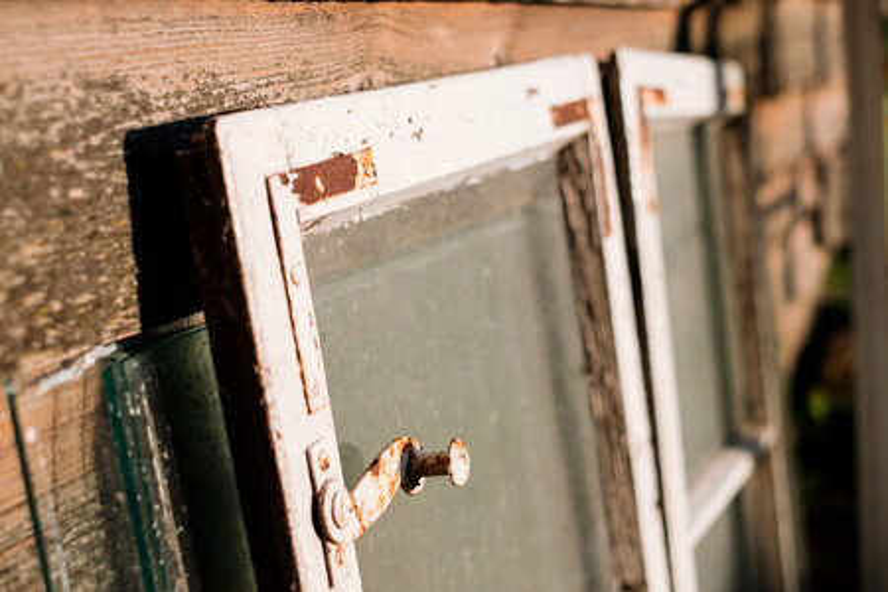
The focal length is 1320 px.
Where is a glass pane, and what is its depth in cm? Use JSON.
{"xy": [693, 291], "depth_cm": 113.2}
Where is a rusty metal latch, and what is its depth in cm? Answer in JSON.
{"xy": [379, 484], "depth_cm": 57.3}
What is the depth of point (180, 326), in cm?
58.0
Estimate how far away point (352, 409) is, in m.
0.630
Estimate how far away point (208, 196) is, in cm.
52.6
